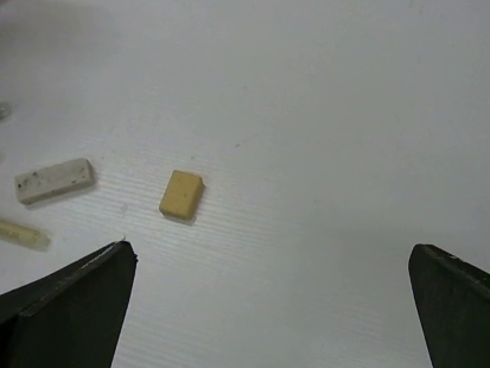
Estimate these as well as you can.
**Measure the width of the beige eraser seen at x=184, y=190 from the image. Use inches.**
Best guess: 1.0 inches.

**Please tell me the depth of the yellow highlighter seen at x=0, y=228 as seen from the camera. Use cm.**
Roughly 32.9 centimeters.

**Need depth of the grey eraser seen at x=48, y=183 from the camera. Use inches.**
The camera is 13.4 inches from the grey eraser seen at x=48, y=183.

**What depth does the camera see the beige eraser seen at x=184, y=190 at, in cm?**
The depth is 33.8 centimeters.

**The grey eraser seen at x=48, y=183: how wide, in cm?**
I'd estimate 2.2 centimeters.

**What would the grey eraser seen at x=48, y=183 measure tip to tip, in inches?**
close to 2.3 inches

